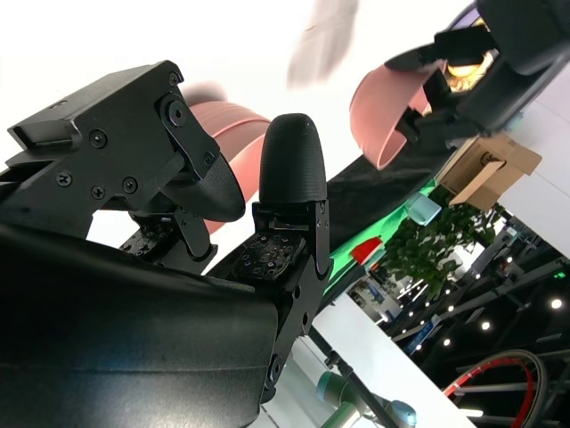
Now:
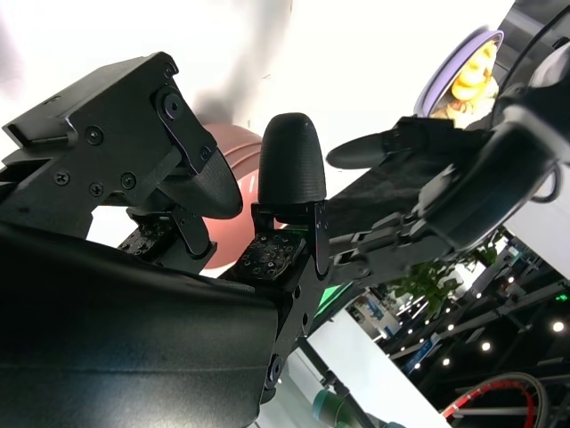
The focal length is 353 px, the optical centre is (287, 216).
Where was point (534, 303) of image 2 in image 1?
[533, 282]
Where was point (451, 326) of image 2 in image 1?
[451, 307]
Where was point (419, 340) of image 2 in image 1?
[419, 322]
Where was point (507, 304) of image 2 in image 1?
[506, 284]
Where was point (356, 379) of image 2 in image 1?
[360, 360]
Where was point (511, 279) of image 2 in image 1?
[510, 259]
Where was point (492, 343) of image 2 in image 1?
[491, 322]
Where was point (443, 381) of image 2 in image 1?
[445, 360]
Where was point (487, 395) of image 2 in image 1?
[487, 372]
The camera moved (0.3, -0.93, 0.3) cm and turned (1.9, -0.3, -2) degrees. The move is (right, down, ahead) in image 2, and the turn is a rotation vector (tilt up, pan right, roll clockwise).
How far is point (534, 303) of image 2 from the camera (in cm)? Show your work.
In image 1: (533, 282)
Lens distortion: small
With the camera's turn undone = (533, 282) rotated by (-1.9, 0.3, 2) degrees = (535, 303)
Shift in x = 535 - 534 = 1 px, too small to triangulate
Depth by eye ~ 505.0 cm
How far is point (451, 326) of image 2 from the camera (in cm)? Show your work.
In image 1: (451, 307)
Lens distortion: small
With the camera's turn undone = (451, 307) rotated by (-1.9, 0.3, 2) degrees = (451, 326)
Shift in x = 451 - 451 = 0 px, too small to triangulate
Depth by eye ~ 551.1 cm
